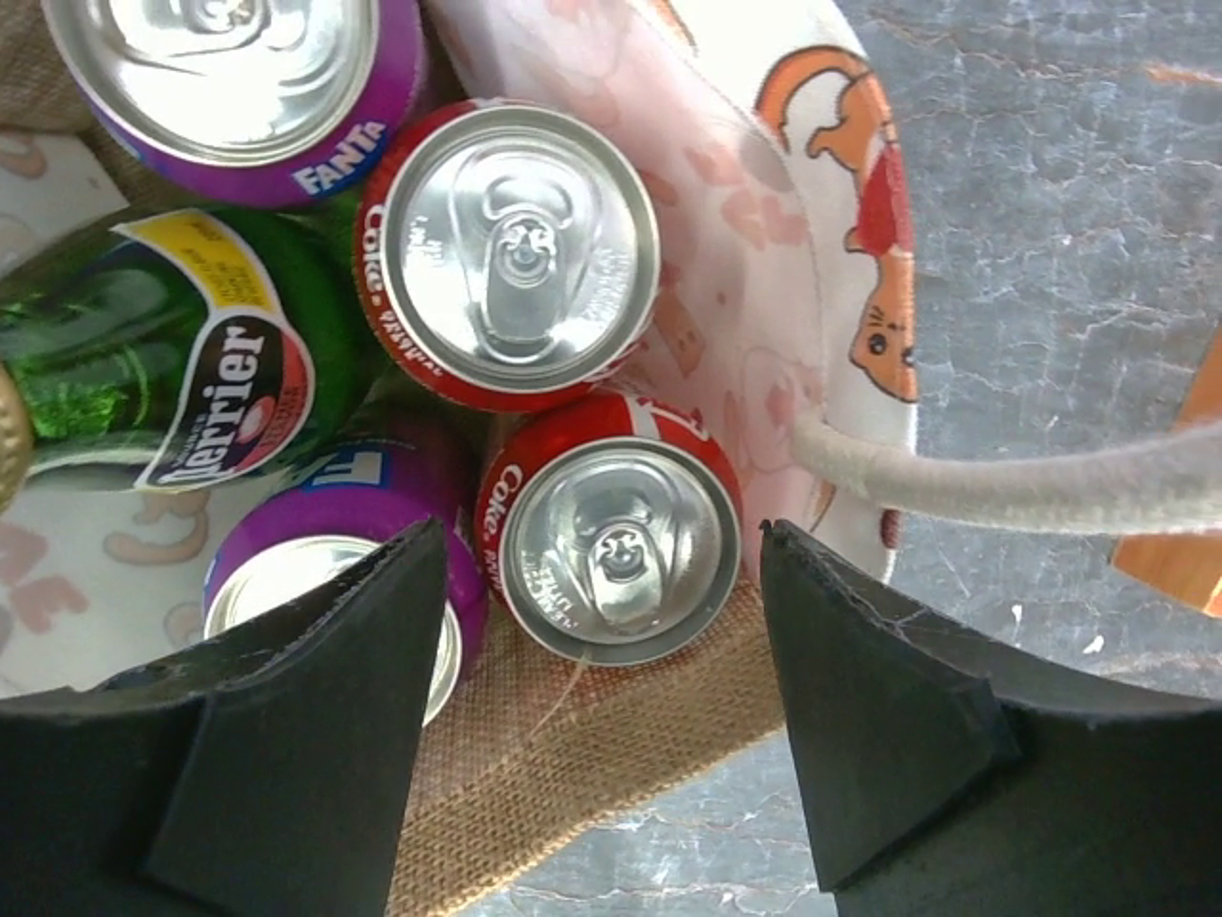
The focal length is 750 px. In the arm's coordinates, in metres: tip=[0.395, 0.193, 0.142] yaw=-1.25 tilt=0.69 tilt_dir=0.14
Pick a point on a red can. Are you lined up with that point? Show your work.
Red can: at (510, 262)
Going straight down, the gripper lands at: (594, 529)
Gap right in the picture ≈ -0.016 m
Gap up in the picture ≈ 0.055 m
Picture right, in the arm's axes = (cos(yaw), sin(yaw)) = (cos(-1.25), sin(-1.25)) = (0.315, -0.949)
Picture up, in the arm's axes = (-sin(yaw), cos(yaw)) = (0.949, 0.315)
Move = gap right × picture right + gap up × picture up = -0.016 × (0.315, -0.949) + 0.055 × (0.949, 0.315) = (0.047, 0.033) m
New position = tip + move = (0.395, 0.193) + (0.047, 0.033) = (0.442, 0.226) m
Length of the move = √(0.047² + 0.033²) = 0.057 m
Lined up (within 0.02 m)? 0.057 ≥ 0.02, so no
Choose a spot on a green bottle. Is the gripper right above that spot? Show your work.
Green bottle: at (188, 348)
Going straight down, the gripper lands at: (594, 529)
Gap right in the picture ≈ -0.070 m
Gap up in the picture ≈ 0.040 m
Picture right, in the arm's axes = (cos(yaw), sin(yaw)) = (cos(-1.25), sin(-1.25)) = (0.315, -0.949)
Picture up, in the arm's axes = (-sin(yaw), cos(yaw)) = (0.949, 0.315)
Move = gap right × picture right + gap up × picture up = -0.070 × (0.315, -0.949) + 0.040 × (0.949, 0.315) = (0.016, 0.079) m
New position = tip + move = (0.395, 0.193) + (0.016, 0.079) = (0.411, 0.272) m
Length of the move = √(0.016² + 0.079²) = 0.081 m
Lined up (within 0.02 m)? 0.081 ≥ 0.02, so no
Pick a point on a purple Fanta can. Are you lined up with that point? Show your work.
Purple Fanta can: at (260, 104)
Going straight down, the gripper lands at: (594, 529)
Gap right in the picture ≈ -0.060 m
Gap up in the picture ≈ 0.082 m
Picture right, in the arm's axes = (cos(yaw), sin(yaw)) = (cos(-1.25), sin(-1.25)) = (0.315, -0.949)
Picture up, in the arm's axes = (-sin(yaw), cos(yaw)) = (0.949, 0.315)
Move = gap right × picture right + gap up × picture up = -0.060 × (0.315, -0.949) + 0.082 × (0.949, 0.315) = (0.059, 0.083) m
New position = tip + move = (0.395, 0.193) + (0.059, 0.083) = (0.454, 0.276) m
Length of the move = √(0.059² + 0.083²) = 0.102 m
Lined up (within 0.02 m)? 0.102 ≥ 0.02, so no
